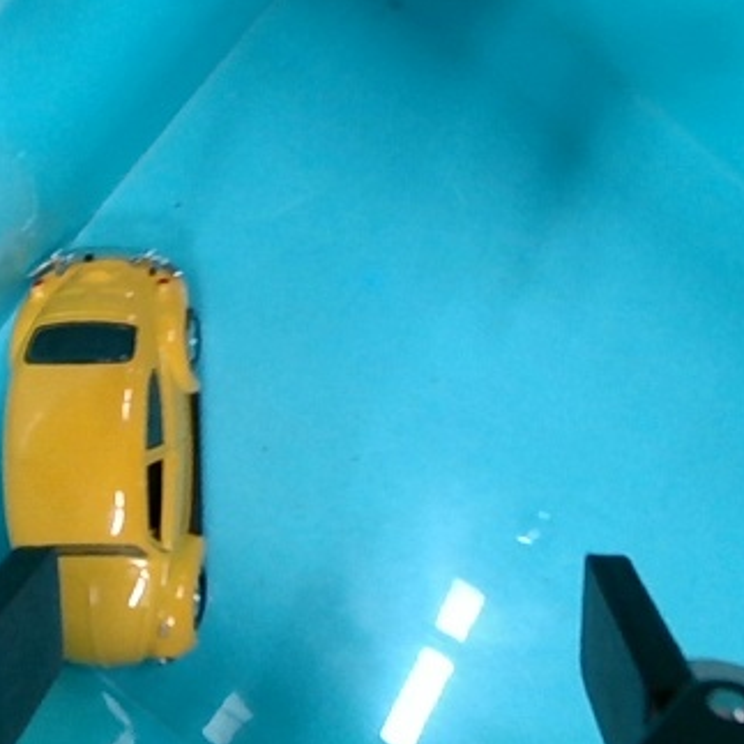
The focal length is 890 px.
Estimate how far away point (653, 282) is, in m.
0.25
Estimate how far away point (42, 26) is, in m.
0.15
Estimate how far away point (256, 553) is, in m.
0.25
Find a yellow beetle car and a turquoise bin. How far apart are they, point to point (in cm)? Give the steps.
Yellow beetle car: pixel (102, 487), depth ≈ 22.1 cm
Turquoise bin: pixel (600, 217), depth ≈ 24.6 cm
Offset in the image plane ≈ 14.6 cm
Depth offset = 24.6 - 22.1 = 2.5 cm
Distance = √(offset in the image plane² + depth offset²) = √(14.6² + 2.5²) = 14.8 cm
